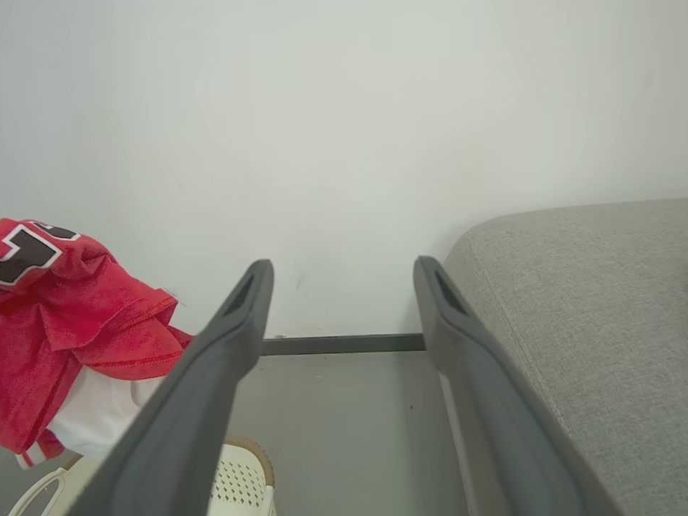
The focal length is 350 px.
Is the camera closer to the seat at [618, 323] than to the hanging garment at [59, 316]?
No
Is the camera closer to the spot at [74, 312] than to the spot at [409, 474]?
Yes
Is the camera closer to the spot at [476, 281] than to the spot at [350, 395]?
Yes
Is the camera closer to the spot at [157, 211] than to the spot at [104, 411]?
No
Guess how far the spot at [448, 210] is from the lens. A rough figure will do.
53 centimetres
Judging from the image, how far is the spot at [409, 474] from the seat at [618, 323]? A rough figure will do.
38 centimetres
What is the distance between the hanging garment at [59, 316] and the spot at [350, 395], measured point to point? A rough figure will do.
51 centimetres
